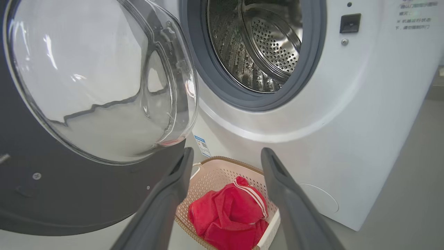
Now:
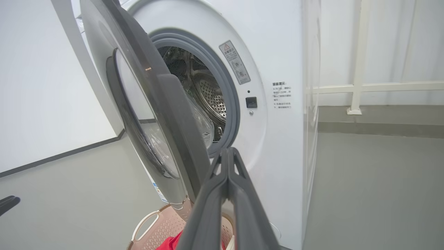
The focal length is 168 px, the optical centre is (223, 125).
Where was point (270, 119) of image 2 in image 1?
[381, 49]
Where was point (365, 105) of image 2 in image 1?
out of view
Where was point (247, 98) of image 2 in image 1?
[343, 17]
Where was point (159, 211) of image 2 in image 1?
[200, 163]
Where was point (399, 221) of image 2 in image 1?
out of view
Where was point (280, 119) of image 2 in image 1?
[400, 49]
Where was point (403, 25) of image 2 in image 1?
out of view
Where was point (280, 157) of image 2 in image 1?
[379, 111]
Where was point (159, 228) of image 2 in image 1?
[200, 179]
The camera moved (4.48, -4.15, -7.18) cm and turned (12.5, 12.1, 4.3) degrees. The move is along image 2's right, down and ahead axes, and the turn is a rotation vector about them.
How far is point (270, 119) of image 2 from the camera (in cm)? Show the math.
Same point in image 1: (381, 49)
Lens distortion: too large to triangulate
Depth ≈ 30.1 cm
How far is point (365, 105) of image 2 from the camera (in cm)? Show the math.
Same point in image 1: out of view, so can't triangulate
Depth ≈ 91.8 cm
